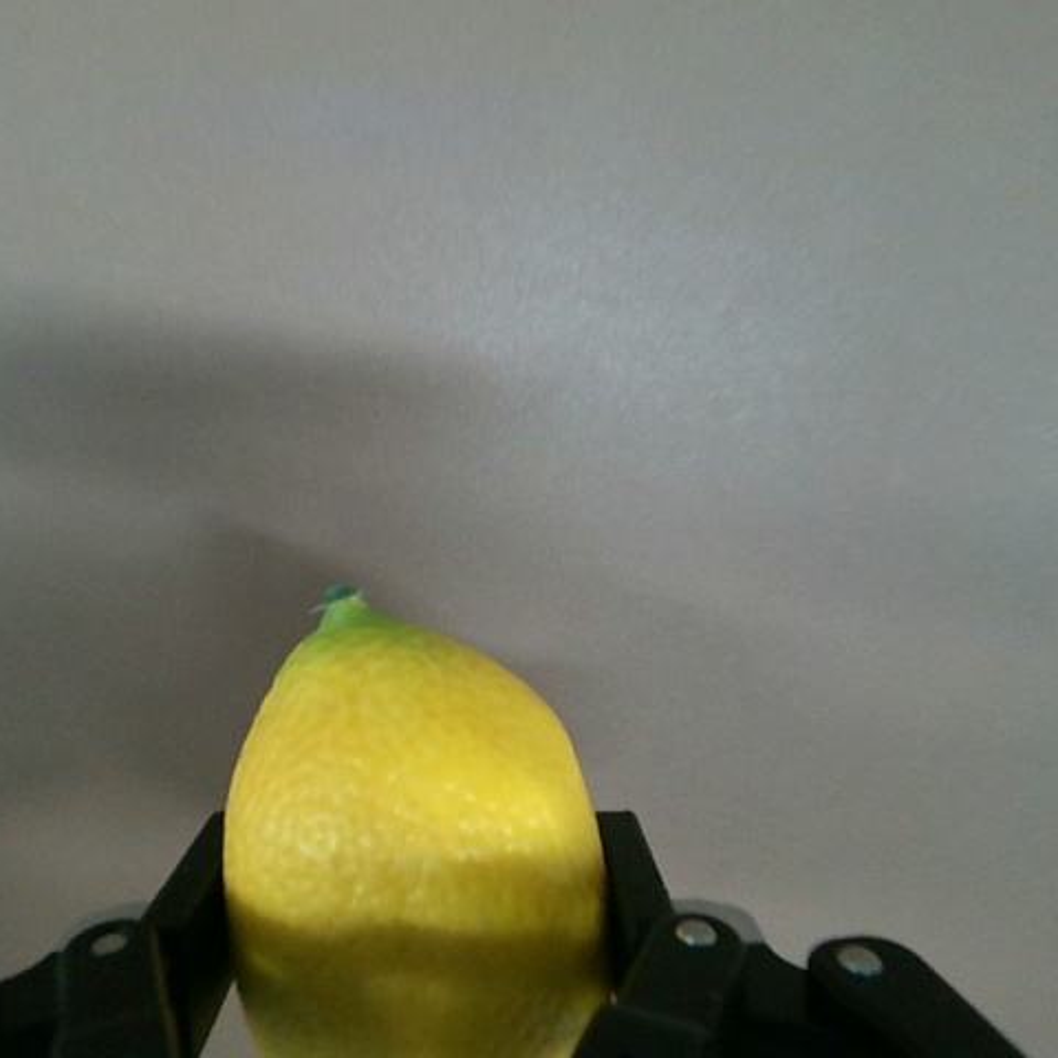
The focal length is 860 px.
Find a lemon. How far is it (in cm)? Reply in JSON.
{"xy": [415, 860], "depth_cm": 11.0}
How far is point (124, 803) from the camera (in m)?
0.227
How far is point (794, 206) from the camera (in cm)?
20.9
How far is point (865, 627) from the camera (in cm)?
23.2
